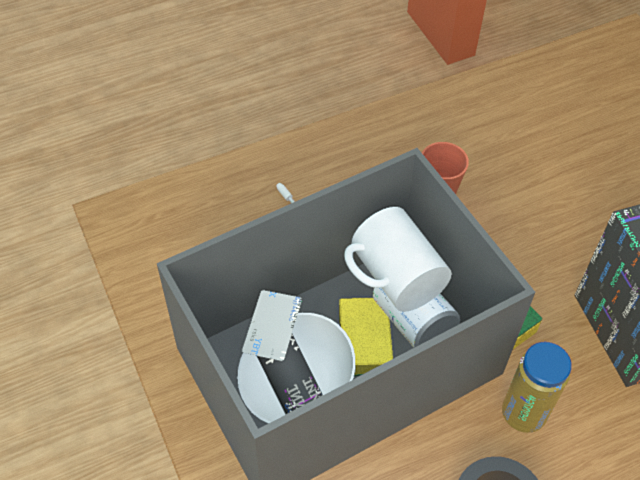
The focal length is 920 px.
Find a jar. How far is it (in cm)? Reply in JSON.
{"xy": [536, 386], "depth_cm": 112.8}
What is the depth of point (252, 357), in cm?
125.8
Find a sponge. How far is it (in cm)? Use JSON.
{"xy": [366, 332], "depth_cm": 127.4}
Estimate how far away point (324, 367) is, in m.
1.260
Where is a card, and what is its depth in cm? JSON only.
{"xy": [272, 325], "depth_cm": 114.0}
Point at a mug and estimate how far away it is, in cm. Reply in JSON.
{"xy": [398, 259], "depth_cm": 115.1}
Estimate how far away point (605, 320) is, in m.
1.284
